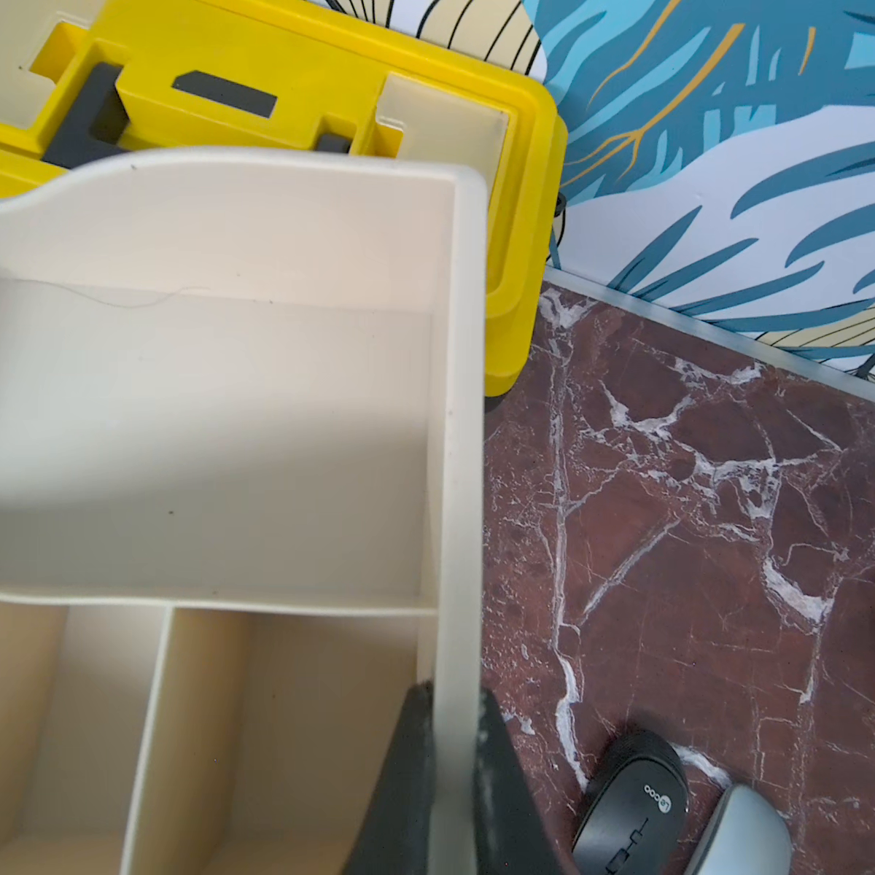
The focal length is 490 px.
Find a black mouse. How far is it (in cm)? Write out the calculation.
Location: (636, 794)
Opposite edges: (585, 795), (684, 819)
Span in the image = sqrt((684 - 585)^2 + (819 - 795)^2) = 102 px
Physical span: about 6.5 cm
Distance from the camera = focal length * physical span / span in the image = 490 * 6.5 / 102 = 31.2 cm
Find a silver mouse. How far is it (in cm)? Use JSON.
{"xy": [743, 846], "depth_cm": 34.1}
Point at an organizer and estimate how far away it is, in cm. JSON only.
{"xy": [120, 518], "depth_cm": 14.2}
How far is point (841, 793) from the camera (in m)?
0.38
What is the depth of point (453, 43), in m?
0.33
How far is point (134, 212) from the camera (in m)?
0.13
